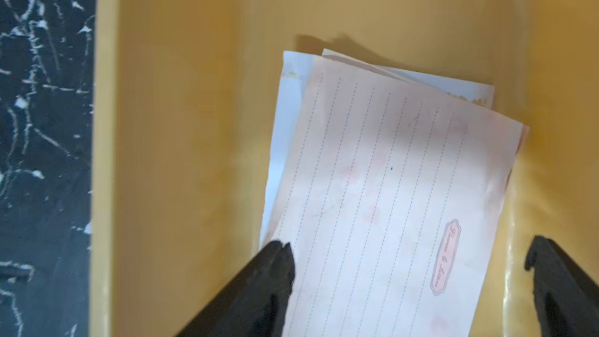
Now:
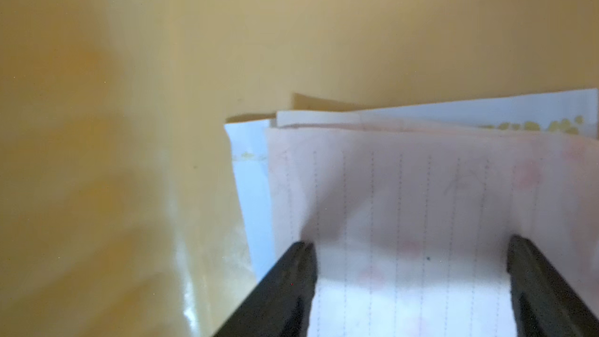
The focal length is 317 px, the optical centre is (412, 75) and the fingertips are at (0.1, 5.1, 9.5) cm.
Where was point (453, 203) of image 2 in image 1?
[412, 132]
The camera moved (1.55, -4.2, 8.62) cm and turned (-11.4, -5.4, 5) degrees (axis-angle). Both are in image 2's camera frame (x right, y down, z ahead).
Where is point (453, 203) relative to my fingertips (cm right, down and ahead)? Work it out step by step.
Same point in image 1: (412, 132)
Lens distortion: small
Without the rotation = (412, 132) rotated by (11.4, 5.4, -5) degrees = (444, 67)
Shift in y = 67 - 203 = -136 px
Pixels from centre = 67 - 75 = -8 px
Depth = (focal length * move down - pixels from centre * move ahead) / shift = (317 * (-4.2) - (-8) * 8.62) / (-136) = (-1331.4 - (-68.96)) / (-136) = -1262.44 / (-136) = 9.3 cm
Right of the camera ≈ 1.2 cm
Down from the camera ≈ 3.5 cm
Offset = (right, down, depth) - fingertips = (1.2, 3.5, 9.3) - (0.1, 5.1, 9.5) = (1.1, -1.6, -0.2) cm
Between the fingers? maybe
